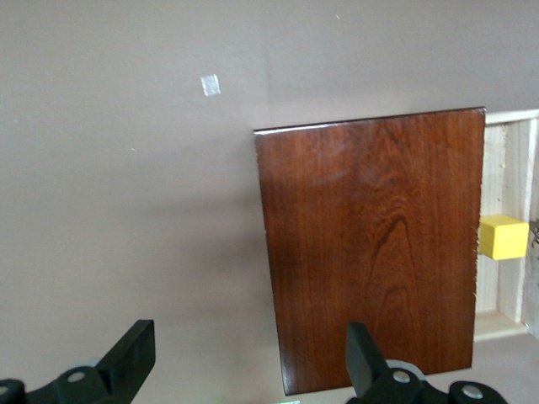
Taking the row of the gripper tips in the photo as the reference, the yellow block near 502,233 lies above it.
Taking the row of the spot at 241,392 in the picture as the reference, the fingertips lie above it.
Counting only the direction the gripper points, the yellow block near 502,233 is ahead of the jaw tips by 0.285 m.
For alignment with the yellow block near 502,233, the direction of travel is right.
